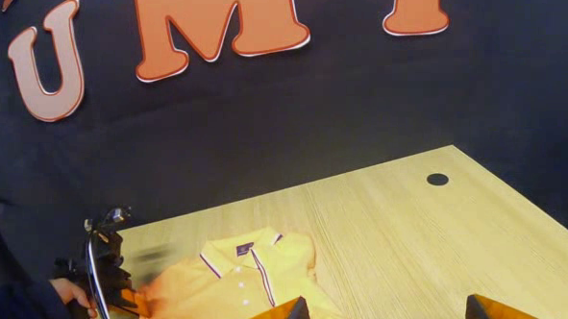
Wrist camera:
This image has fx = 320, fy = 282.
farther one between the spot at pixel (168, 58) and the spot at pixel (325, 146):
spot at pixel (325, 146)
camera range to the spot at pixel (183, 232) (mm):
720
lens-to-spot at pixel (561, 117) distance (mm):
606
the spot at pixel (263, 219) camera depth (mm):
694
Distance (the spot at pixel (561, 117), the spot at pixel (306, 49)) (mm):
741
